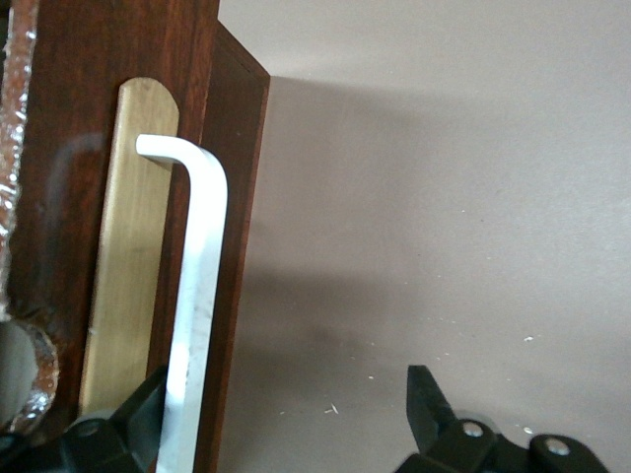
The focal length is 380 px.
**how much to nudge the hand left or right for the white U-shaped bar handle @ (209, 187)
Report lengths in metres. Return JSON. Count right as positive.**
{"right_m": -0.026}

